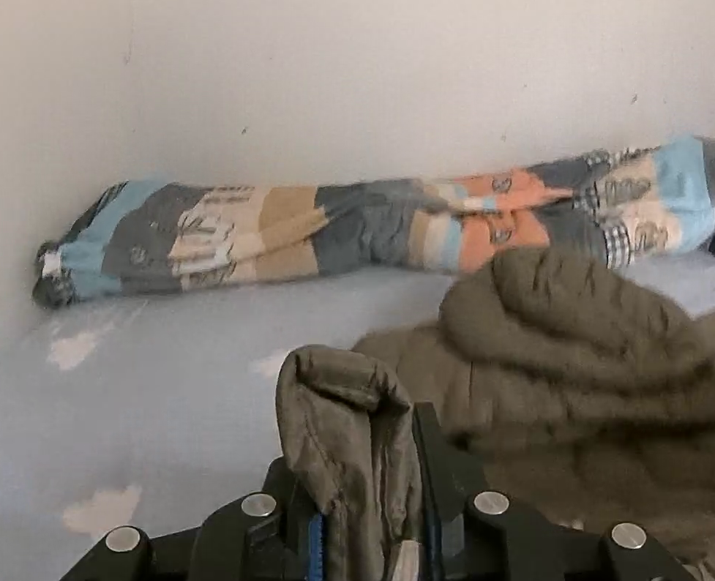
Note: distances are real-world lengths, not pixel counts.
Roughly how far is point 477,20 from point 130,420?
1236 millimetres

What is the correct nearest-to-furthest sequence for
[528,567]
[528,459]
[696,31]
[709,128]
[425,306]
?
[528,567], [528,459], [425,306], [696,31], [709,128]

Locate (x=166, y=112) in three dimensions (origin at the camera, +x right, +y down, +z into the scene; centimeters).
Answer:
(-57.5, -53.4, 119.0)

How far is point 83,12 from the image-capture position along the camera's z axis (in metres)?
0.872

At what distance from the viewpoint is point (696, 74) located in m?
1.033

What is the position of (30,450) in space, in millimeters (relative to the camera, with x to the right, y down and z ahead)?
(-392, 187, 406)

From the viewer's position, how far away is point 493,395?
371 mm

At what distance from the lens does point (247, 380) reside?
0.543 m

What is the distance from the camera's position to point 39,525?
309 millimetres

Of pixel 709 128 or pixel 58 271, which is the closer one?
pixel 58 271

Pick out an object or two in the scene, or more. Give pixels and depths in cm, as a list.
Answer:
- bed [157, 389]: 52.9 cm
- patchwork blanket [340, 232]: 81.9 cm
- olive padded jacket [597, 396]: 34.6 cm

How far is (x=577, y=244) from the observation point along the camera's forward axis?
76.1cm

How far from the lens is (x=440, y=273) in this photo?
0.818 m

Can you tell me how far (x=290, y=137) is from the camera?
1.218 metres

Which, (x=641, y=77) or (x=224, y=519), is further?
(x=641, y=77)

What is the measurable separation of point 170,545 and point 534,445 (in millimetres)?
341

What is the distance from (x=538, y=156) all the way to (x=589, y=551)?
132.0cm

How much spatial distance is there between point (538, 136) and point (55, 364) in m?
1.293
